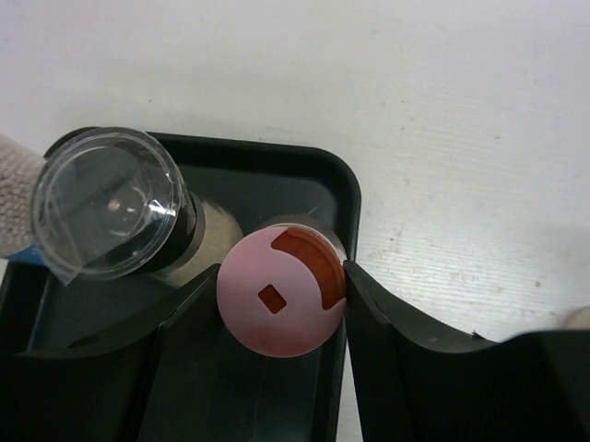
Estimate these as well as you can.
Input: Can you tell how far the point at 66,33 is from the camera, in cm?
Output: Approximately 32.5 cm.
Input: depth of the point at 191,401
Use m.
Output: Its depth is about 0.091 m.
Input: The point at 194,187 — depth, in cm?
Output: I'd estimate 28.1 cm.
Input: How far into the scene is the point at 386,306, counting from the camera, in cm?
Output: About 9.6 cm from the camera.
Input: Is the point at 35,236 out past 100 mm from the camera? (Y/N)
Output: Y
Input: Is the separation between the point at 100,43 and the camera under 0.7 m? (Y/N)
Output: Y
